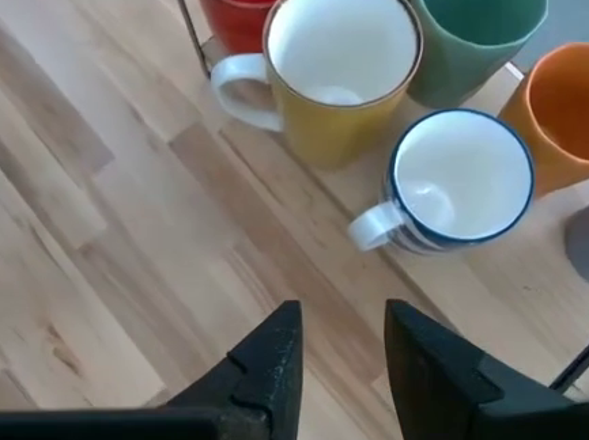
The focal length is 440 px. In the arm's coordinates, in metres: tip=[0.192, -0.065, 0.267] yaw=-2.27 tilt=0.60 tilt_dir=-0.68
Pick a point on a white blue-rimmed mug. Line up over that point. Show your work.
White blue-rimmed mug: pixel (461, 177)
Going straight down, the gripper lands at: (321, 341)
Error right in the image ≈ 0.099 m
Error up in the image ≈ 0.114 m
Image right, in the arm's axes = (cos(yaw), sin(yaw)) = (cos(-2.27), sin(-2.27)) = (-0.644, -0.765)
Image up, in the arm's axes = (-sin(yaw), cos(yaw)) = (0.765, -0.644)
Move = error right × image right + error up × image up = 0.099 × (-0.644, -0.765) + 0.114 × (0.765, -0.644) = (0.023, -0.149) m
Goal = tip + move = (0.192, -0.065) + (0.023, -0.149) = (0.215, -0.214) m
Distance to move = √(0.023² + (-0.149)²) = 0.151 m
Lined up before the move (within 0.02 m)? 0.151 ≥ 0.02, so no
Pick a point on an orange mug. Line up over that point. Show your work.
Orange mug: pixel (582, 112)
Going straight down, the gripper lands at: (321, 341)
Error right in the image ≈ 0.194 m
Error up in the image ≈ 0.167 m
Image right, in the arm's axes = (cos(yaw), sin(yaw)) = (cos(-2.27), sin(-2.27)) = (-0.644, -0.765)
Image up, in the arm's axes = (-sin(yaw), cos(yaw)) = (0.765, -0.644)
Move = error right × image right + error up × image up = 0.194 × (-0.644, -0.765) + 0.167 × (0.765, -0.644) = (0.003, -0.256) m
Goal = tip + move = (0.192, -0.065) + (0.003, -0.256) = (0.195, -0.321) m
Distance to move = √(0.003² + (-0.256)²) = 0.256 m
Lined up before the move (within 0.02 m)? 0.256 ≥ 0.02, so no
